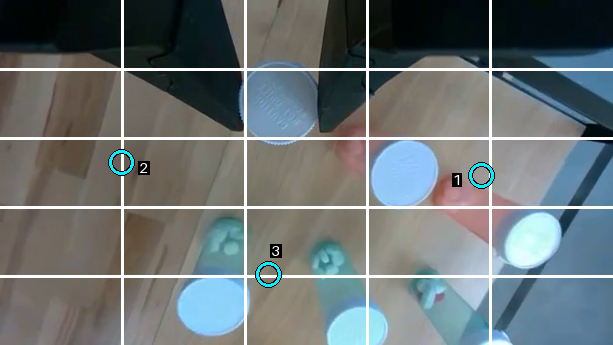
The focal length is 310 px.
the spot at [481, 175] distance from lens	7.4 inches
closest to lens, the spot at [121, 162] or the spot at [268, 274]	The spot at [268, 274]
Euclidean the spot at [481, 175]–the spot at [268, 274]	5.5 inches
